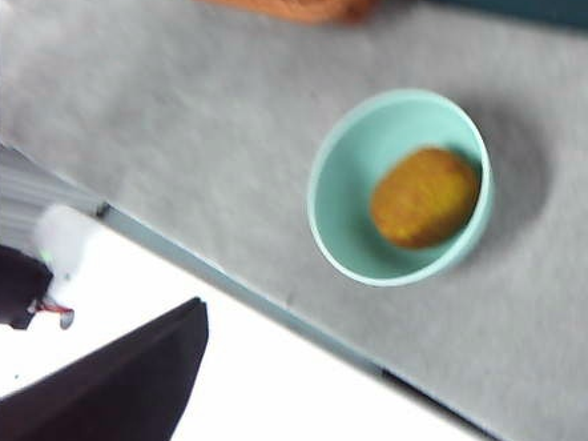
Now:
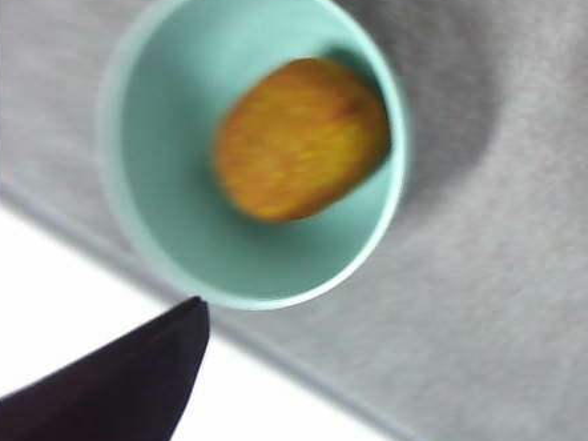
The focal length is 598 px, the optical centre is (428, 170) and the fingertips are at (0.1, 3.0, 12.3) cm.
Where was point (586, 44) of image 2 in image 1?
out of view
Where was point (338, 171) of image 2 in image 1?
[447, 205]
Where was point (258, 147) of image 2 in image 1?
[400, 190]
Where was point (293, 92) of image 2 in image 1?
[423, 158]
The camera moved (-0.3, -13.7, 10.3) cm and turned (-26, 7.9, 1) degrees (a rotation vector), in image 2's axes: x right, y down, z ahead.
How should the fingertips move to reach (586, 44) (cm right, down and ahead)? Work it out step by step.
Match in image 1: out of view, so can't triangulate
Depth: about 23.0 cm
Right of the camera = (x - centre x) * depth / focal length = (586 - 428) * 23.0 / 598 = 6.1 cm
Down from the camera = (y - centre y) * depth / focal length = (44 - 170) * 23.0 / 598 = -4.8 cm
Offset = (right, down, depth) - fingertips = (6.1, -4.8, 23.0) - (0.1, 3.0, 12.3) = (6.0, -7.8, 10.7) cm
Between the fingers? no
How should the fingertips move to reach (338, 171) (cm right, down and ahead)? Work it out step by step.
Match in image 1: (447, 205)
Lens distortion: small
With the camera's turn undone = (447, 205) rotated by (26, -7.9, -1) degrees = (359, -80)
Shift in y = -80 - 171 = -251 px
Pixels from centre = -80 - 170 = -250 px
Depth = (focal length * move down - pixels from centre * move ahead) / shift = (598 * (-13.7) - (-250) * 10.3) / (-251) = (-8192.6 - (-2575)) / (-251) = -5617.6 / (-251) = 22.4 cm
Right of the camera = (x - centre x) * depth / focal length = (338 - 428) * 22.4 / 598 = -3.4 cm
Down from the camera = (y - centre y) * depth / focal length = (171 - 170) * 22.4 / 598 = 0.0 cm
Offset = (right, down, depth) - fingertips = (-3.4, 0.0, 22.4) - (0.1, 3.0, 12.3) = (-3.5, -3.0, 10.1) cm
Between the fingers? no
